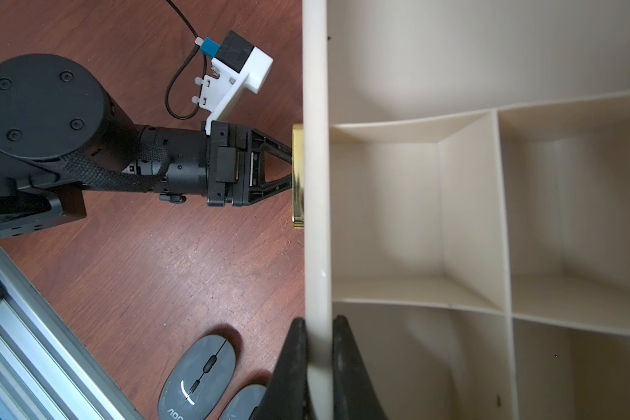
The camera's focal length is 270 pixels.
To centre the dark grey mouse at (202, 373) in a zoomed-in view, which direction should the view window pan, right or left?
left
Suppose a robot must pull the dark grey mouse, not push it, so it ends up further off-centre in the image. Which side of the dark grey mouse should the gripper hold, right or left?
left
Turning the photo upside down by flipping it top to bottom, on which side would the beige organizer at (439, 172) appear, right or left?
right
